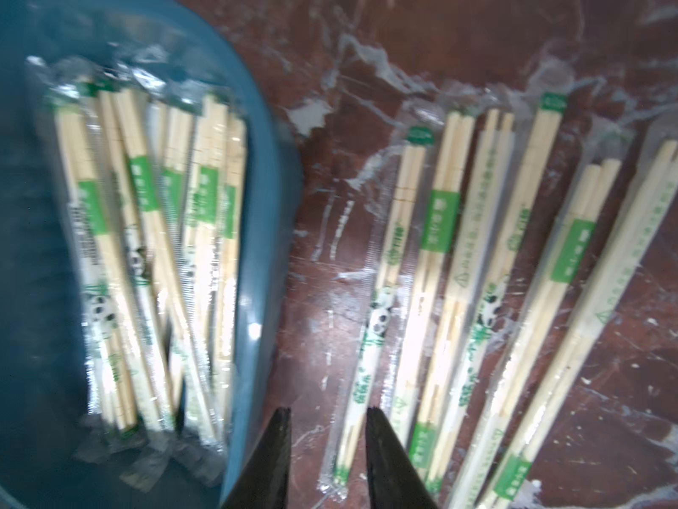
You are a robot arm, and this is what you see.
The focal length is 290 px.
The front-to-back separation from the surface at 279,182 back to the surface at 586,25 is 1.2in.
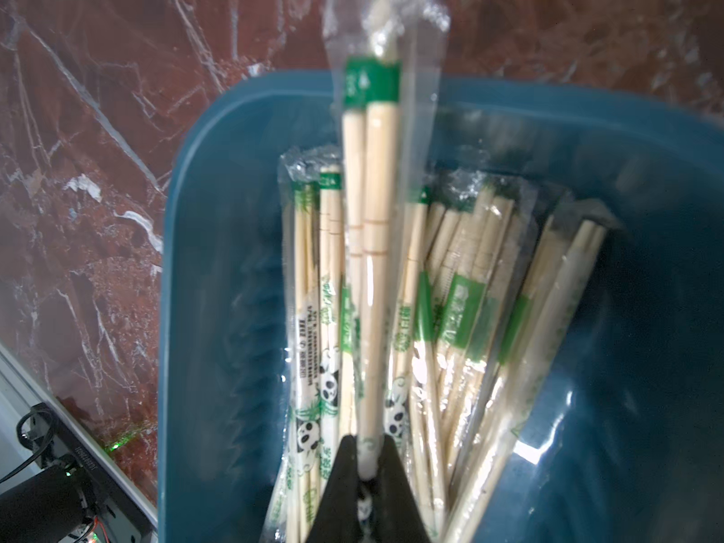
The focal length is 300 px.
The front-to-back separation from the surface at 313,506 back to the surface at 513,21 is 1.7in.
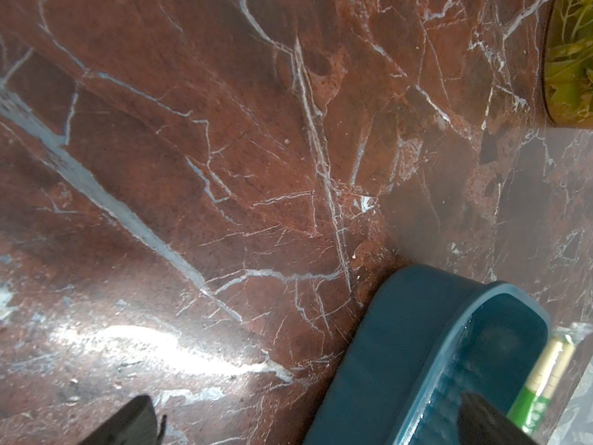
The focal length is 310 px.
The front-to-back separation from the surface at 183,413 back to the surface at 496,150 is 3.4in.
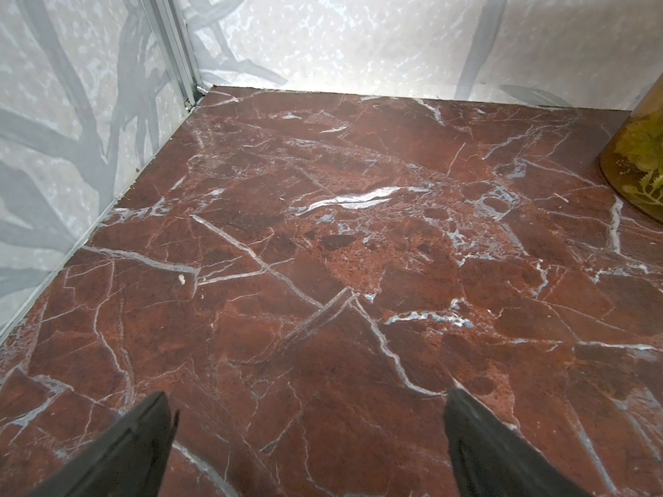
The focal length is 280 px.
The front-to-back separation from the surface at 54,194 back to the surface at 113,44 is 1.9in.
